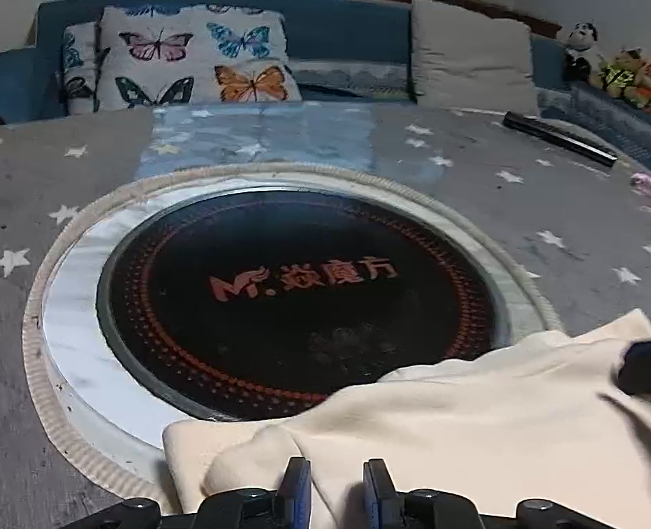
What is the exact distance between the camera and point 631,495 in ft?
0.588

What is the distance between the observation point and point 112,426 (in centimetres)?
19.2

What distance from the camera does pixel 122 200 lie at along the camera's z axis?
13.73 inches

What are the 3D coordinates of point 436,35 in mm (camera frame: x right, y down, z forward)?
(423, -917, 1878)

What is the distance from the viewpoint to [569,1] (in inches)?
91.44

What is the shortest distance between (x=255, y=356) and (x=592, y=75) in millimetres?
2505

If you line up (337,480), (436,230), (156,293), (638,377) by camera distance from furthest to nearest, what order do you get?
(436,230) → (156,293) → (638,377) → (337,480)

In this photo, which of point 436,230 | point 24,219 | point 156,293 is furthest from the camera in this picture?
point 436,230

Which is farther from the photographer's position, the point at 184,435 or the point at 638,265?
the point at 638,265

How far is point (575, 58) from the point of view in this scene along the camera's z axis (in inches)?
86.23

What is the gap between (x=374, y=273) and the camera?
310 mm

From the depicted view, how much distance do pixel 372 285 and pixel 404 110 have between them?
0.389m

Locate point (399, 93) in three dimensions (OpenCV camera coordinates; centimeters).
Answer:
(28.6, -68.9, 198.2)

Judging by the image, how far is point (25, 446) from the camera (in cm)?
17.4

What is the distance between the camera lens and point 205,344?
0.241m

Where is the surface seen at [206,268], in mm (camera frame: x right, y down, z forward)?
(-68, 1, 294)

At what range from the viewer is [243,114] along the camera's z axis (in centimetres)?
52.4

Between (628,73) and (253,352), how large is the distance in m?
2.492

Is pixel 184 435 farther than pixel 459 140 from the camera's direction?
No

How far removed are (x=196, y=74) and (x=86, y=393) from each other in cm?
134.8

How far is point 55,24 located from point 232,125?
140.6 cm

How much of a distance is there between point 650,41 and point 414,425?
2.534 m

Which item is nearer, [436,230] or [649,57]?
[436,230]
